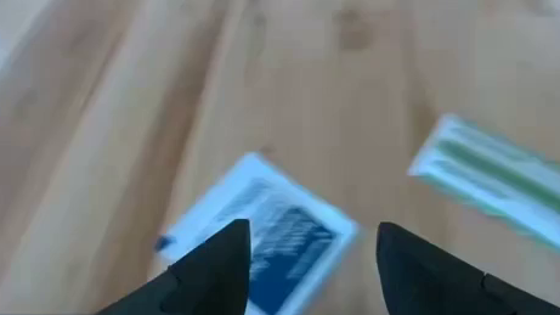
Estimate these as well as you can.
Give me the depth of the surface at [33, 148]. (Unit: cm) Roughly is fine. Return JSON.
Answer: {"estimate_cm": 15}
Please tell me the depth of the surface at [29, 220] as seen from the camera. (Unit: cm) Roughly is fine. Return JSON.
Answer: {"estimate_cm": 13}
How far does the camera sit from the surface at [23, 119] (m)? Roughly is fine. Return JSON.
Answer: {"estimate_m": 0.16}
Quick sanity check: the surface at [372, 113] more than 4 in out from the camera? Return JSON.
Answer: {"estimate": true}
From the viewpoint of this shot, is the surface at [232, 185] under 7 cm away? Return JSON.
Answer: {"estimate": false}
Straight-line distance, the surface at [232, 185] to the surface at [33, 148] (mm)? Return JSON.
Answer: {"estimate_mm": 76}
